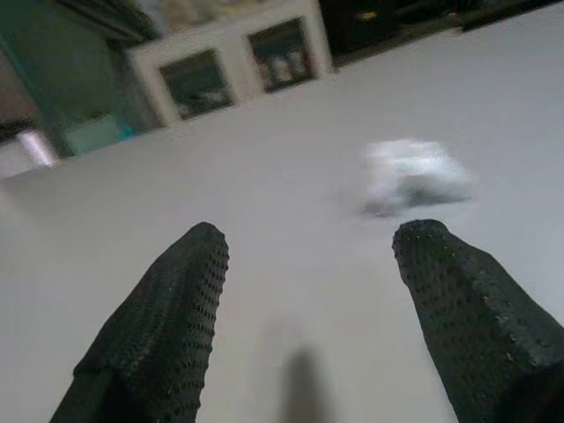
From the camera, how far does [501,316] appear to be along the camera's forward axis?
61mm

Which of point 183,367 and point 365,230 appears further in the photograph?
point 365,230

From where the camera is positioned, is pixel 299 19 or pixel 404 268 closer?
pixel 404 268

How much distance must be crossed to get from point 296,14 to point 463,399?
123.1 cm

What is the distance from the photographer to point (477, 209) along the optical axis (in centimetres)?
20.6

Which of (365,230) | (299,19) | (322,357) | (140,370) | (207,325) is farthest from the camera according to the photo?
(299,19)

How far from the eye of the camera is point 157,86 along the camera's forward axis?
114.5cm

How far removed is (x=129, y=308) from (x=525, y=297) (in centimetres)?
7.3

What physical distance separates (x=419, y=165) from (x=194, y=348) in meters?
0.18

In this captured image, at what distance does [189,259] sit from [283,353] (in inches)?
4.02

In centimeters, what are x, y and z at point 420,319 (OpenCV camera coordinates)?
(3.4, 2.8, 9.0)

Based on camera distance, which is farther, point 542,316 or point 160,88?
point 160,88

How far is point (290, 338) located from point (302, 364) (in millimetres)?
16

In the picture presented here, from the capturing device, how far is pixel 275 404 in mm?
143

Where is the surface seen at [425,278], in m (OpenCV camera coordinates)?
(0.034, 0.017, 0.087)

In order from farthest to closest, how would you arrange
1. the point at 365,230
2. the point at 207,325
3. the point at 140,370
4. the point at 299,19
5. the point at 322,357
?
the point at 299,19, the point at 365,230, the point at 322,357, the point at 207,325, the point at 140,370

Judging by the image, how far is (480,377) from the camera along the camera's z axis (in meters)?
0.07

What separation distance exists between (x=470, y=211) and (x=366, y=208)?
0.06 metres

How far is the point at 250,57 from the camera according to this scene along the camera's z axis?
1159 mm

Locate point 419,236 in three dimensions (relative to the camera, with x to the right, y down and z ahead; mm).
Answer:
(34, 7, 91)

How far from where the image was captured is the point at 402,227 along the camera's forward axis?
0.10 metres

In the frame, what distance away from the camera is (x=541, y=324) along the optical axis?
0.06m

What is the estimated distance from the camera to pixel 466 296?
6.9cm
